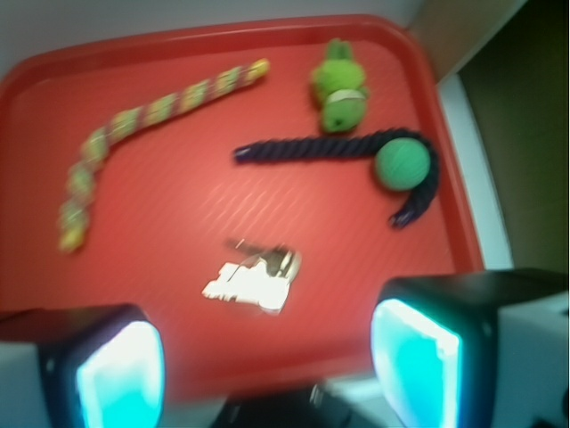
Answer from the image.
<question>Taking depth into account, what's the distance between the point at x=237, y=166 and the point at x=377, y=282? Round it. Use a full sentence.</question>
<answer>Measured point to point, the point at x=237, y=166 and the point at x=377, y=282 are 15 centimeters apart.</answer>
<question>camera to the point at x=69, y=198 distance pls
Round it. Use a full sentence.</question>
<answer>The distance between the lens and the point at x=69, y=198 is 23 centimeters.</answer>
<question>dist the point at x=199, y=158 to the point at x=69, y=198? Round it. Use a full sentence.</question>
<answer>The Euclidean distance from the point at x=199, y=158 to the point at x=69, y=198 measures 11 centimeters.</answer>
